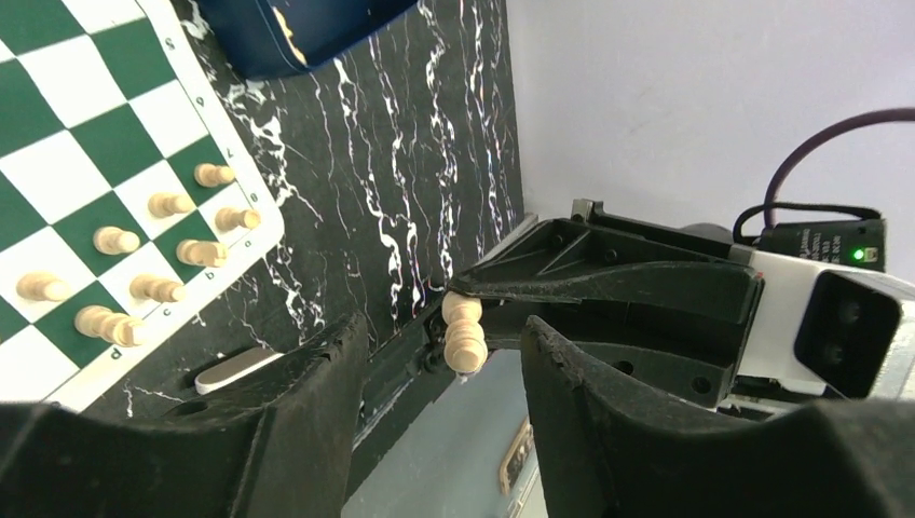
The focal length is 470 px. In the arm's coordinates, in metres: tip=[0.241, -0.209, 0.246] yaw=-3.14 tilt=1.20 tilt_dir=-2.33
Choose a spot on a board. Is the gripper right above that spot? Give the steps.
Board: at (115, 121)
Where the gripper would land: (87, 267)
Gap right in the picture ~ 0.020 m
Gap up in the picture ~ 0.083 m
Picture right, in the arm's axes = (cos(yaw), sin(yaw)) = (cos(-3.14), sin(-3.14)) = (-1.000, -0.002)
Picture up, in the arm's axes = (-sin(yaw), cos(yaw)) = (0.002, -1.000)
Move = gap right * picture right + gap up * picture up = 0.020 * (-1.000, -0.002) + 0.083 * (0.002, -1.000) = (-0.020, -0.083) m
Goal = tip + move = (0.241, -0.209) + (-0.020, -0.083) = (0.221, -0.292) m
Distance to move = sqrt((-0.020)**2 + (-0.083)**2) = 0.085 m
Lined up (within 0.02 m)? 0.085 >= 0.02, so no
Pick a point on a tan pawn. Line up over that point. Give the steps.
Tan pawn: at (210, 175)
Where the gripper would land: (87, 267)
Gap right in the picture ~ 0.069 m
Gap up in the picture ~ 0.054 m
Picture right, in the arm's axes = (cos(yaw), sin(yaw)) = (cos(-3.14), sin(-3.14)) = (-1.000, -0.002)
Picture up, in the arm's axes = (-sin(yaw), cos(yaw)) = (0.002, -1.000)
Move = gap right * picture right + gap up * picture up = 0.069 * (-1.000, -0.002) + 0.054 * (0.002, -1.000) = (-0.069, -0.054) m
Goal = tip + move = (0.241, -0.209) + (-0.069, -0.054) = (0.172, -0.263) m
Distance to move = sqrt((-0.069)**2 + (-0.054)**2) = 0.088 m
Lined up already (within 0.02 m)? 0.088 >= 0.02, so no
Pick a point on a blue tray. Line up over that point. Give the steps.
Blue tray: at (328, 24)
Where the gripper would land: (87, 267)
Gap right in the picture ~ 0.191 m
Gap up in the picture ~ 0.188 m
Picture right, in the arm's axes = (cos(yaw), sin(yaw)) = (cos(-3.14), sin(-3.14)) = (-1.000, -0.002)
Picture up, in the arm's axes = (-sin(yaw), cos(yaw)) = (0.002, -1.000)
Move = gap right * picture right + gap up * picture up = 0.191 * (-1.000, -0.002) + 0.188 * (0.002, -1.000) = (-0.191, -0.188) m
Goal = tip + move = (0.241, -0.209) + (-0.191, -0.188) = (0.050, -0.397) m
Distance to move = sqrt((-0.191)**2 + (-0.188)**2) = 0.268 m
Lined up already (within 0.02 m)? 0.268 >= 0.02, so no
